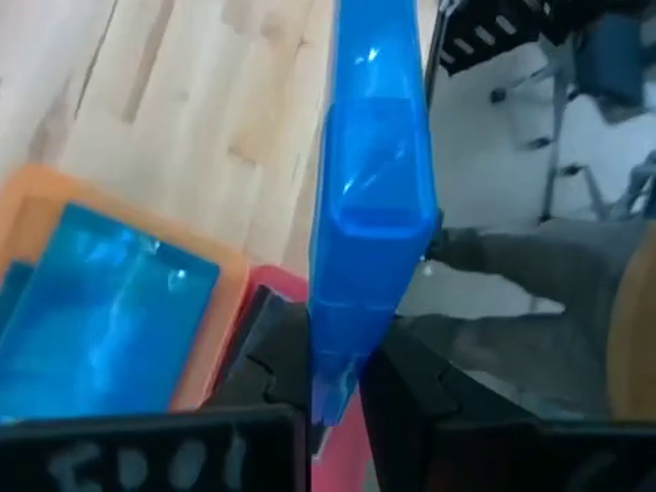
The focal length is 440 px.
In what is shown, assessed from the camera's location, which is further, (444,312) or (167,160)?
(444,312)

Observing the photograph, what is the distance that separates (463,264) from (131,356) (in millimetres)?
1160

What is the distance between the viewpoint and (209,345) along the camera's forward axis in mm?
386

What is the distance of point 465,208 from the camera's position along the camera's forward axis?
77.13 inches

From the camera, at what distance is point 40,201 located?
33.7 centimetres

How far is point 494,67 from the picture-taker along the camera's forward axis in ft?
6.848

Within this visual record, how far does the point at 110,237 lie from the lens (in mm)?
345

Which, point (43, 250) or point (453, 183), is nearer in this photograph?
point (43, 250)

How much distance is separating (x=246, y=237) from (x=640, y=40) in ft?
7.479

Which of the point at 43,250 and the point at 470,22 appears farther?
the point at 470,22

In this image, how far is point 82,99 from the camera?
358mm

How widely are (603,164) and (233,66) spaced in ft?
9.074

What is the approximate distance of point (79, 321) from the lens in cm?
34.2

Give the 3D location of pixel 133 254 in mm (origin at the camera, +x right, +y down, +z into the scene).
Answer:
(-161, 7, 356)

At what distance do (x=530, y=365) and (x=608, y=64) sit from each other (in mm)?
1438

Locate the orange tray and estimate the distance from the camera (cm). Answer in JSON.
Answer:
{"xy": [23, 205], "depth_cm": 33.0}

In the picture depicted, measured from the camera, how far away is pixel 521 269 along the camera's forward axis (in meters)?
1.113

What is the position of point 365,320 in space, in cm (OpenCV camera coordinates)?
(0.6, 1.2, 7.4)
